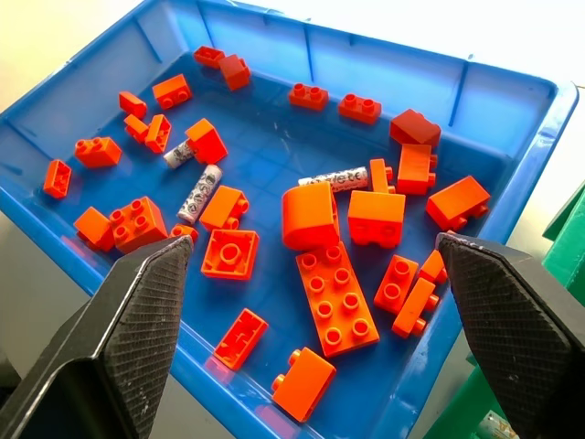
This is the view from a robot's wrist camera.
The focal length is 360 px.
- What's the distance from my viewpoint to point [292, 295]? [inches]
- around 8.3 in
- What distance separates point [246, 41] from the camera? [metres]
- around 0.297 m
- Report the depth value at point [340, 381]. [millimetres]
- around 182 mm
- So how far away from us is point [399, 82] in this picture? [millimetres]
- around 235 mm
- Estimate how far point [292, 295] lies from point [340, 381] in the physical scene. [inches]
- around 2.1 in
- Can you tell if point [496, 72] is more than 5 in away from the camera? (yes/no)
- yes
